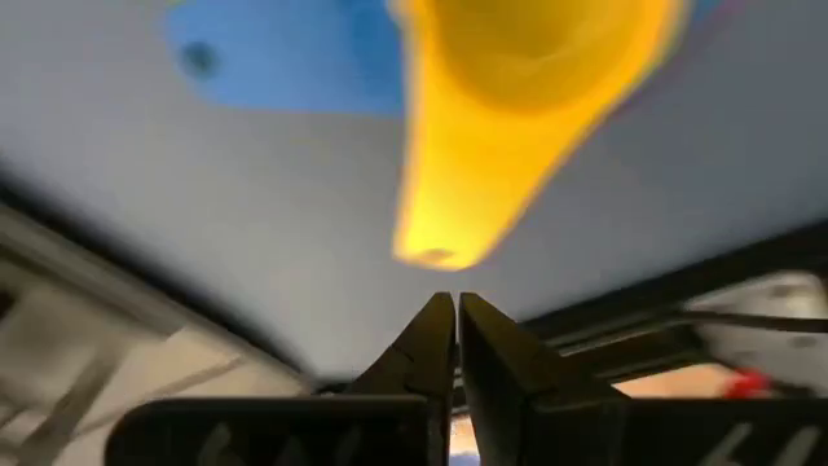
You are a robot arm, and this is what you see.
Left or right: which way must the jaws travel to line up with the yellow cup at x=524, y=65? Answer: right
How far should I advance the hand so its fingertips are level with the yellow cup at x=524, y=65? In centimetres, please. Answer: 1.6
